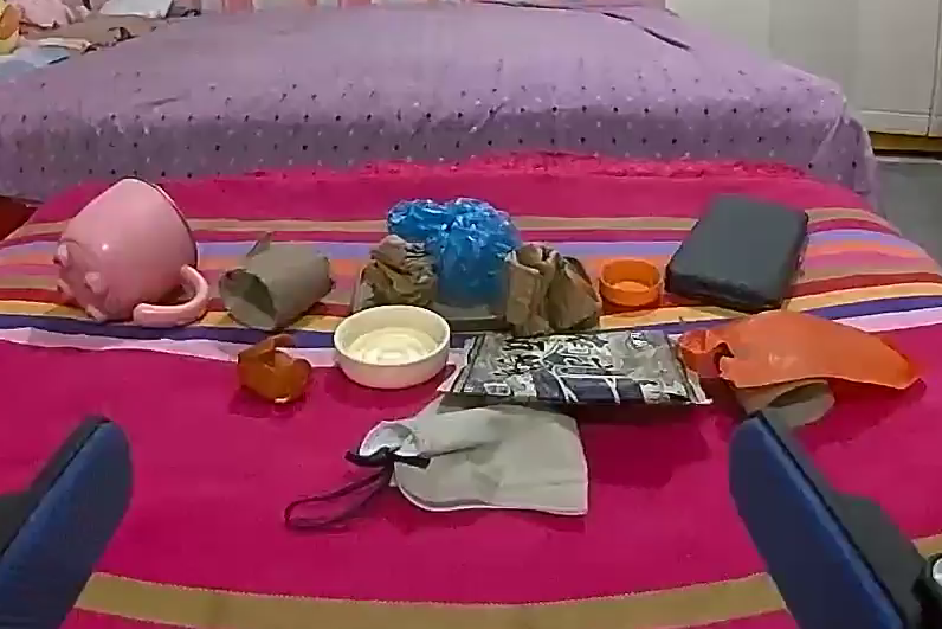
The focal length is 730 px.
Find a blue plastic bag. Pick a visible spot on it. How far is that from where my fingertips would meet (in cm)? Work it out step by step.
Where the fingertips would meet: pixel (425, 408), depth ≈ 13.1 cm
Blue plastic bag: pixel (469, 236), depth ≈ 42.5 cm
Forward = object depth - fingertip depth = 42.5 - 13.1 = 29.4 cm
Right of the fingertips ≈ 2.5 cm
Down from the fingertips ≈ -2.4 cm
Straight-line distance = √(forward² + right² + down²) = √(29.4² + 2.5² + (-2.4)²) = 29.6 cm
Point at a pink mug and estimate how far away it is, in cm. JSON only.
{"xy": [127, 251], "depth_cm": 40.9}
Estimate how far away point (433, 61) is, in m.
1.413
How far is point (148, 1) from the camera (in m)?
2.765
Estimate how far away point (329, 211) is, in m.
0.556
